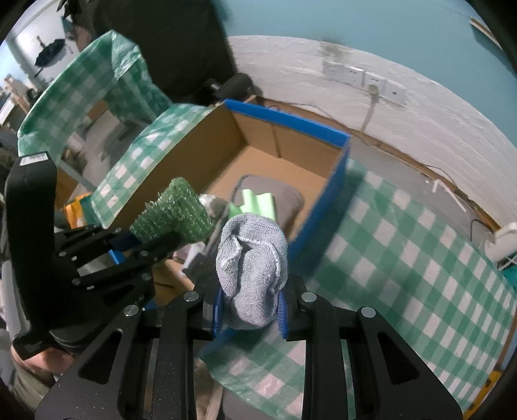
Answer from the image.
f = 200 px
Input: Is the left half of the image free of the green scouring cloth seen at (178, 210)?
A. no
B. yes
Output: A
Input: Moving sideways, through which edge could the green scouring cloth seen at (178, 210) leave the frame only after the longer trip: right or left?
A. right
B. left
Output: A
